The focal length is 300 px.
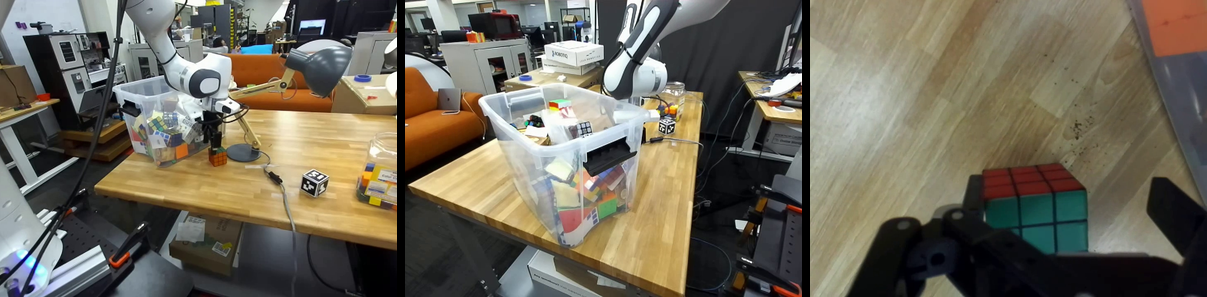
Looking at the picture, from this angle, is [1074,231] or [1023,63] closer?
[1074,231]

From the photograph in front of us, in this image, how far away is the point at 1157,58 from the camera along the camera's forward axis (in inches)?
7.29

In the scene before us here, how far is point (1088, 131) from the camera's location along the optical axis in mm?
207

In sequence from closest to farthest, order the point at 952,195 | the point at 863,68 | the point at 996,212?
1. the point at 996,212
2. the point at 863,68
3. the point at 952,195

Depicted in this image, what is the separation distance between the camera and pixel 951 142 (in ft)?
0.665

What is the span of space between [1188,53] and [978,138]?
0.130m

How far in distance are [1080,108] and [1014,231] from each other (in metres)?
0.094

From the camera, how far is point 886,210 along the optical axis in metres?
0.209

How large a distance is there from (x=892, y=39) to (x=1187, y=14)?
16.2cm

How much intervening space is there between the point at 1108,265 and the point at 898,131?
6.10 inches

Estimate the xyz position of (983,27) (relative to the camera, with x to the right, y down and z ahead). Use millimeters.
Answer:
(-15, -75, 188)

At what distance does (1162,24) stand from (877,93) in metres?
0.173

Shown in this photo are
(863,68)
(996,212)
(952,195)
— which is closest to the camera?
(996,212)

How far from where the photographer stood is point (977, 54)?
19.1cm

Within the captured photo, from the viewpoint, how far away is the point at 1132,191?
0.219 meters

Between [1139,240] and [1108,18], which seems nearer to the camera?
[1108,18]

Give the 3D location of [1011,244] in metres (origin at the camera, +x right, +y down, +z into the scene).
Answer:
(0.001, 0.029, 0.091)

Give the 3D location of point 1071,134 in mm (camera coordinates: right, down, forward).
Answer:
(43, -9, 207)

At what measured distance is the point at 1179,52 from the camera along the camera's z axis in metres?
0.164

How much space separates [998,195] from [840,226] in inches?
4.85

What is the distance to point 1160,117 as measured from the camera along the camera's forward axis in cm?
20.9

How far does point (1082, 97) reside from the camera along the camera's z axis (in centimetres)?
20.2
